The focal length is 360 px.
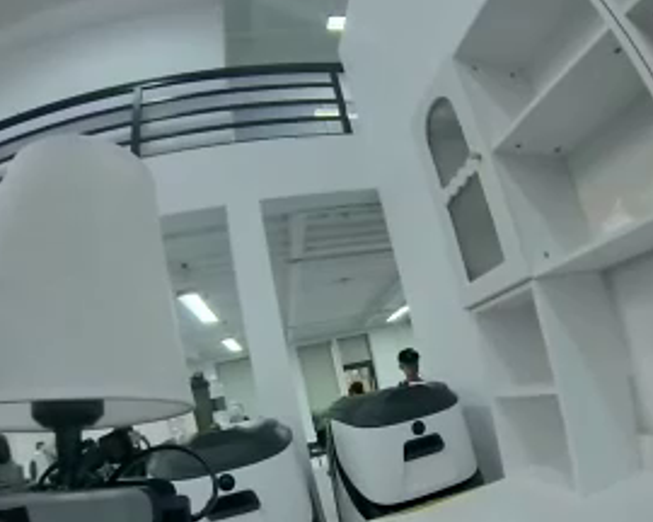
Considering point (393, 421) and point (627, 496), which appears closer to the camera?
point (627, 496)

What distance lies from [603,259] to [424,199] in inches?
45.75

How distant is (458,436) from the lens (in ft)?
4.005

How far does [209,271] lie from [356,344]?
6.055 feet

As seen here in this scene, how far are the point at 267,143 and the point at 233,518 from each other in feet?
7.288

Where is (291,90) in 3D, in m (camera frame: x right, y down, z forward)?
(-0.298, -1.383, 2.960)

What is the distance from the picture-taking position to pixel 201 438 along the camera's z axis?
112.0 centimetres

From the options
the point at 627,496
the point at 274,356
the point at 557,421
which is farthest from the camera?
the point at 274,356

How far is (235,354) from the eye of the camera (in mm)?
4231

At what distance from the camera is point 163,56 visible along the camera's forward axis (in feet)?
10.857

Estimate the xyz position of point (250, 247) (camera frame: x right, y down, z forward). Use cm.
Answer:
(-45.2, -8.4, 220.9)

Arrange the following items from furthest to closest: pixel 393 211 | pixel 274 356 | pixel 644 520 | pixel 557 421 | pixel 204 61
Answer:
pixel 204 61
pixel 393 211
pixel 274 356
pixel 557 421
pixel 644 520

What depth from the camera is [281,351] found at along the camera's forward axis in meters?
1.985

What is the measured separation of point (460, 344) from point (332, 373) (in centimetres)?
290.1

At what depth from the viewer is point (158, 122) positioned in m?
2.742

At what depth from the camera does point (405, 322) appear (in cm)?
414.6

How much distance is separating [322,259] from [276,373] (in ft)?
6.050

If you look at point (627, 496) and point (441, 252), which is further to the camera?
point (441, 252)

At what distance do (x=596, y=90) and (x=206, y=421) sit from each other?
1.507 m

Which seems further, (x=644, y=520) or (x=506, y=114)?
(x=506, y=114)

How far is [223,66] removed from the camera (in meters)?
3.278

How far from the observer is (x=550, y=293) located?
71.3cm

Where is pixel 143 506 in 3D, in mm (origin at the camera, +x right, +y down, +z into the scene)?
(-100, 122, 156)
